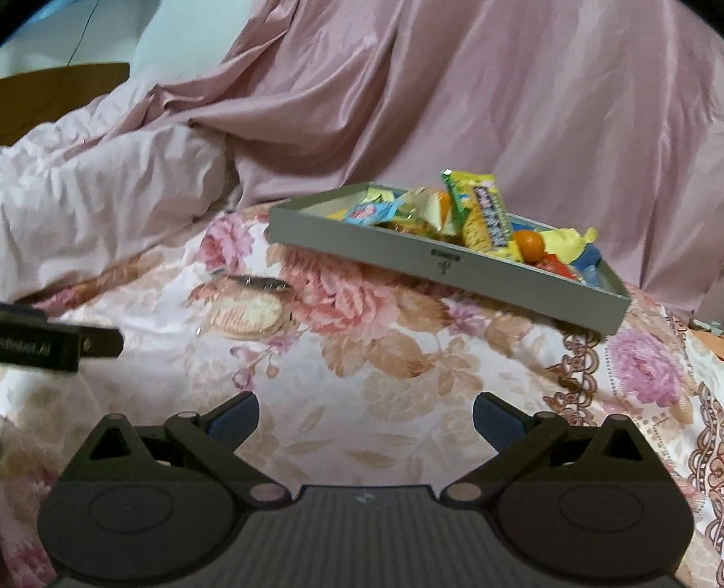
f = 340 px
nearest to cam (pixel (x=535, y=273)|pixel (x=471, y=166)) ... pixel (x=535, y=273)
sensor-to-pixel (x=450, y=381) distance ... 27 centimetres
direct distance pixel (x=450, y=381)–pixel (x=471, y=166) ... 44 centimetres
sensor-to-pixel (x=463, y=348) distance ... 30 centimetres
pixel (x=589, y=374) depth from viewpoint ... 24 centimetres
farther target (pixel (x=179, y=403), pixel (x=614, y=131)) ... pixel (x=614, y=131)
